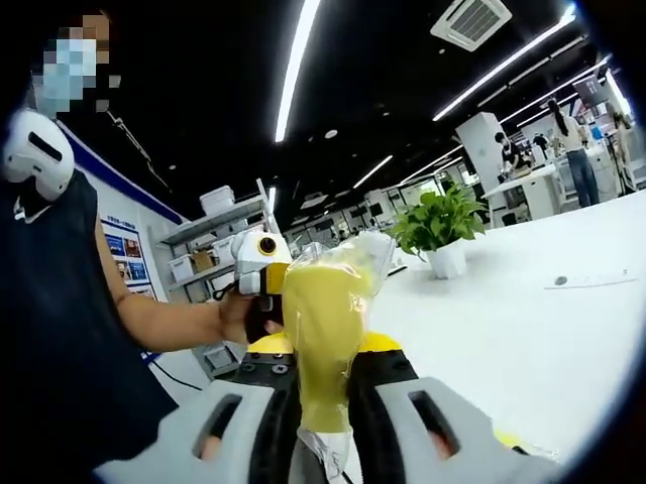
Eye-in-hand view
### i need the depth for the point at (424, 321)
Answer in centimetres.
about 50.1 centimetres

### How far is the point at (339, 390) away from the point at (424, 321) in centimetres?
about 52.0 centimetres

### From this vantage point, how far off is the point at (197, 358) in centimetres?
about 179.7 centimetres

